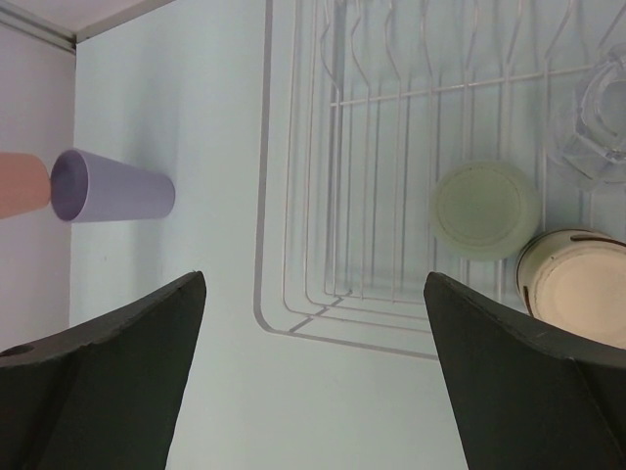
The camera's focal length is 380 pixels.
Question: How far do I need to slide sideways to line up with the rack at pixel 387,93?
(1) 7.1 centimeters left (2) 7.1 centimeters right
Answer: 2

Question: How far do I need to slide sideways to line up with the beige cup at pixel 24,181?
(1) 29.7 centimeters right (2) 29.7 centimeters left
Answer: 2

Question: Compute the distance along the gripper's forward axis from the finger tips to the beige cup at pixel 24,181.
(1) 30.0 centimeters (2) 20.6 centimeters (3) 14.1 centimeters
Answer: 2

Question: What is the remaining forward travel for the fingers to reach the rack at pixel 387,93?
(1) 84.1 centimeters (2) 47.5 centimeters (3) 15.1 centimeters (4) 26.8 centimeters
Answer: 4

